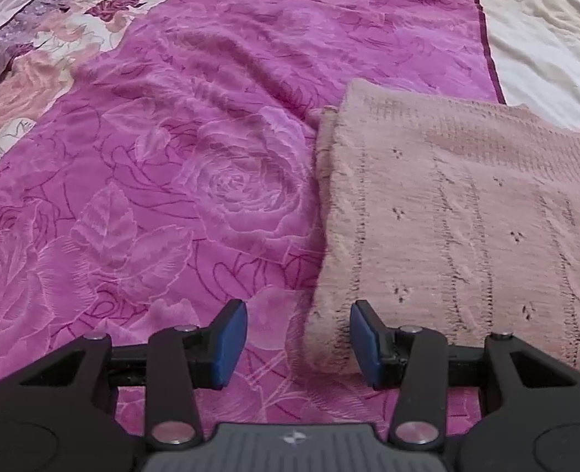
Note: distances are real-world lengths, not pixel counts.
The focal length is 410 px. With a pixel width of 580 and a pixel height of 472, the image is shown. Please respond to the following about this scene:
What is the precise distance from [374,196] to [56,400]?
0.191 m

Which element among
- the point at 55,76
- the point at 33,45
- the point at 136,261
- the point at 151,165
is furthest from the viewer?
the point at 33,45

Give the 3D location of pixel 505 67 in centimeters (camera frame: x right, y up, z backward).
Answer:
(23.4, 18.1, -37.8)

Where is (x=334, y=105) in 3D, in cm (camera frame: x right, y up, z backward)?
(3.5, 10.3, -31.5)

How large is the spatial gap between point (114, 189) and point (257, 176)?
9.8 centimetres

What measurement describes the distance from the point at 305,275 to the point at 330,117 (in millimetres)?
124

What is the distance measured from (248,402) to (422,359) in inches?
4.56

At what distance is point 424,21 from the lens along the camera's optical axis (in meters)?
0.437

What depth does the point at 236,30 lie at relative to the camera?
16.18 inches

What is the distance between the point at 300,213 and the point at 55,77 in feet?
0.988

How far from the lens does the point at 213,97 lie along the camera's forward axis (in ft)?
1.047

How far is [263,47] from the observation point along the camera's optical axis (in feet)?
1.250

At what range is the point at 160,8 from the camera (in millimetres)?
454

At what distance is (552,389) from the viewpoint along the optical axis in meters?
0.065

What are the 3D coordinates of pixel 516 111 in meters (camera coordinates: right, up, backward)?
(0.196, 0.106, -0.308)

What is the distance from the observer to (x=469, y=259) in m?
0.205

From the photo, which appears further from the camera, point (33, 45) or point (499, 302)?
point (33, 45)

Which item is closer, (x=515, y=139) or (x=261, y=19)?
(x=515, y=139)

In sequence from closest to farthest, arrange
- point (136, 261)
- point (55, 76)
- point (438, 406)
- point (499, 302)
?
point (438, 406) < point (499, 302) < point (136, 261) < point (55, 76)

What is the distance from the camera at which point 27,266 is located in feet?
0.732

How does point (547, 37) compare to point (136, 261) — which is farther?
point (547, 37)

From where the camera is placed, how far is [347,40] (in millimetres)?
389

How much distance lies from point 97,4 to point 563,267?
0.620 metres
